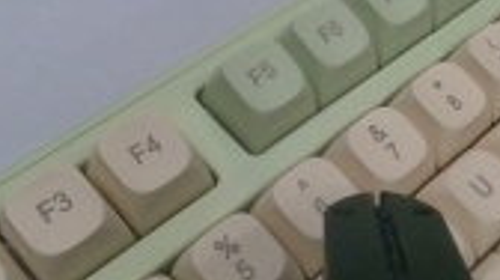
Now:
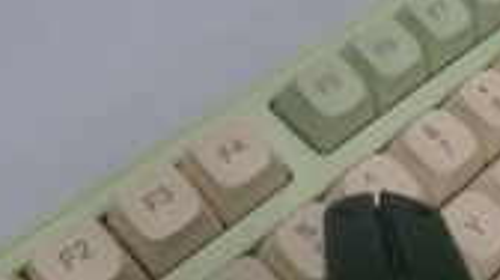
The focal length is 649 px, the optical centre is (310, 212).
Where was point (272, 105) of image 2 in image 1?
[198, 96]
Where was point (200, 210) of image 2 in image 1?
[106, 219]
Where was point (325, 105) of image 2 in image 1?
[258, 99]
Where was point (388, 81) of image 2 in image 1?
[331, 72]
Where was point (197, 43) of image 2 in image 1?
[129, 16]
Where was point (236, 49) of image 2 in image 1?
[172, 24]
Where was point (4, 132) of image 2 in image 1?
out of view
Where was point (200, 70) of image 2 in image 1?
[130, 47]
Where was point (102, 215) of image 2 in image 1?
out of view
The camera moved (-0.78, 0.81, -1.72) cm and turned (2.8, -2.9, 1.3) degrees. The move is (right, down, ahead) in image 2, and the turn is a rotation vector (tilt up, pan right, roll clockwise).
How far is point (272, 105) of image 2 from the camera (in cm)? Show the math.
In image 1: (198, 96)
Lens distortion: small
Corrected for the turn = (198, 96) rotated by (-2.8, 2.9, -1.3) degrees = (230, 131)
Disparity in x = 230 - 272 = -42 px
Pixels from centre = 230 - 310 = -80 px
Depth = (focal length · move right - pixels from centre · move ahead) / disparity = (649 · (-0.78) - (-80) · (-1.72)) / (-42) = (-506.22 - 137.6) / (-42) = -643.82 / (-42) = 15.3 cm
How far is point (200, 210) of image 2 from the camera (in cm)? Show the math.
In image 1: (106, 219)
Lens distortion: small
Corrected for the turn = (106, 219) rotated by (-2.8, 2.9, -1.3) degrees = (142, 255)
Disparity in x = 142 - 200 = -58 px
Pixels from centre = 142 - 310 = -168 px
Depth = (focal length · move right - pixels from centre · move ahead) / disparity = (649 · (-0.78) - (-168) · (-1.72)) / (-58) = (-506.22 - 288.96) / (-58) = -795.18 / (-58) = 13.7 cm
